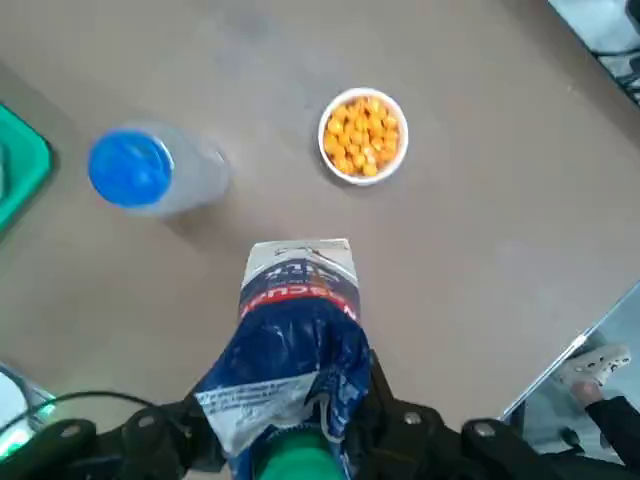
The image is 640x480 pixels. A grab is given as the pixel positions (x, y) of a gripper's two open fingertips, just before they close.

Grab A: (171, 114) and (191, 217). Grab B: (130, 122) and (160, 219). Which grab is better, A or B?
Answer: B

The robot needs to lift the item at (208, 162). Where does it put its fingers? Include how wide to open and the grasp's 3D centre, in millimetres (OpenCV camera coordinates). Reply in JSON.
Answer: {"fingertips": [[144, 118], [149, 222]], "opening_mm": 90, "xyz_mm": [-155, -64, 338]}

